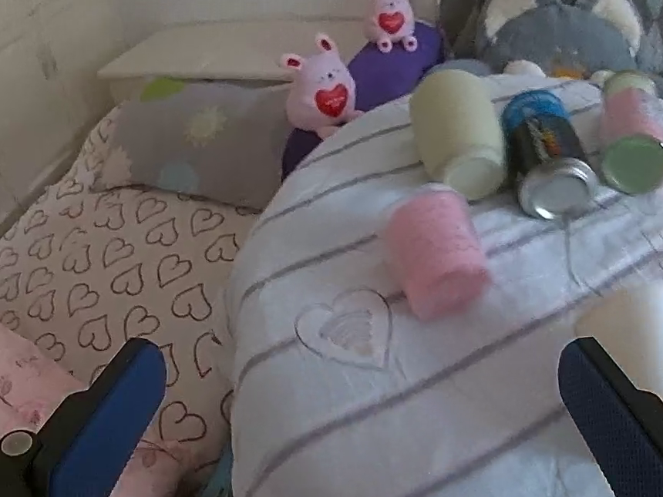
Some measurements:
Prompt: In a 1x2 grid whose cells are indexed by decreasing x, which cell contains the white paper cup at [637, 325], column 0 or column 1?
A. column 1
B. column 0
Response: B. column 0

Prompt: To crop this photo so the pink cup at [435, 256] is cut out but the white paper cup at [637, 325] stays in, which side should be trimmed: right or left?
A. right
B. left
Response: B. left

